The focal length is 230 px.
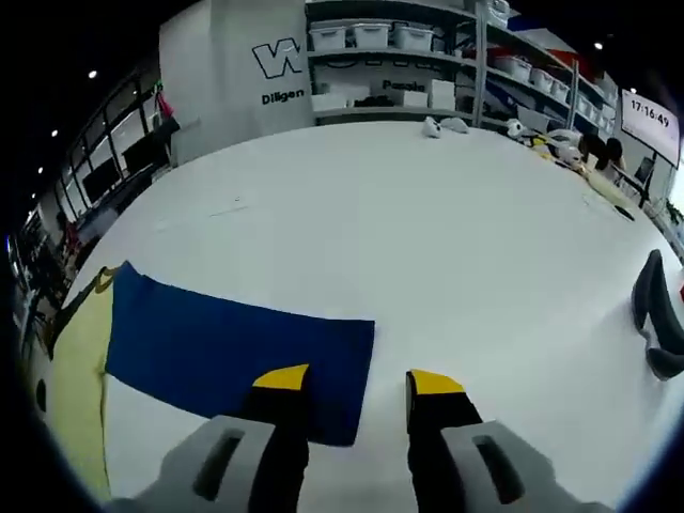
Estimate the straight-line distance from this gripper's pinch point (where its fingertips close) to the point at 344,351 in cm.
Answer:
2.4

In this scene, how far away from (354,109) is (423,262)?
1.804 meters

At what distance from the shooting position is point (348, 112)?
4.934 ft

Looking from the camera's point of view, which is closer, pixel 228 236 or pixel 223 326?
pixel 223 326

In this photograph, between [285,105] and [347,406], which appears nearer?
[347,406]

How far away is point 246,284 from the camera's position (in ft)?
0.659

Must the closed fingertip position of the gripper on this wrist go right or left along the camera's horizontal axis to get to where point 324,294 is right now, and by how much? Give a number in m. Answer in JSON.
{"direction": "left", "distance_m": 0.036}

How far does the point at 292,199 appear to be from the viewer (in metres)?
0.310

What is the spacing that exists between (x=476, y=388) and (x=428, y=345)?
4.8cm

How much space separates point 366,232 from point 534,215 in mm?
265

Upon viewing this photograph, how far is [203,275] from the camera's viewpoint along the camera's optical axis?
215 millimetres

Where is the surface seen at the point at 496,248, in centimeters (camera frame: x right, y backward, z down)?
(15.5, -21.0, -2.1)

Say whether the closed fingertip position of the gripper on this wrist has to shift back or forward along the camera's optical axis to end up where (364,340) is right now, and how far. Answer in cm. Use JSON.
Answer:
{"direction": "forward", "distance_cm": 2.2}

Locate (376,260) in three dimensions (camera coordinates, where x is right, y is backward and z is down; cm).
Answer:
(2.2, -21.0, -0.7)

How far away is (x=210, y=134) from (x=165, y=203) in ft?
6.458

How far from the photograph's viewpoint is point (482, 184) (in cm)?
32.0

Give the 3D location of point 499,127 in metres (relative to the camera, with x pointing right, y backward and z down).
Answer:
(1.621, -1.758, -1.557)

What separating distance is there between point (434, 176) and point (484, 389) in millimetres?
326

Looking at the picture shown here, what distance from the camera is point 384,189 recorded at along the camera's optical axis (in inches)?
12.20

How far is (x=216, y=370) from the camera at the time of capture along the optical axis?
0.442 feet

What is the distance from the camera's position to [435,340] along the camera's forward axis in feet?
0.489

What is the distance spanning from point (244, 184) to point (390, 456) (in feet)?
1.506

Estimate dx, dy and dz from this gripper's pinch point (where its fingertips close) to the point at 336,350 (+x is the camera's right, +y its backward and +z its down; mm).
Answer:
(-23, -17, 0)

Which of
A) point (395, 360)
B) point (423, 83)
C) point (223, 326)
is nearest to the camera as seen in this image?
point (395, 360)

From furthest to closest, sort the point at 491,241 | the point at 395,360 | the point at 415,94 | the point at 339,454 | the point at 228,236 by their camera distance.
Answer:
the point at 415,94, the point at 228,236, the point at 491,241, the point at 395,360, the point at 339,454

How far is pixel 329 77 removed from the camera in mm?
1676

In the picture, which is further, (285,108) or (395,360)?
(285,108)
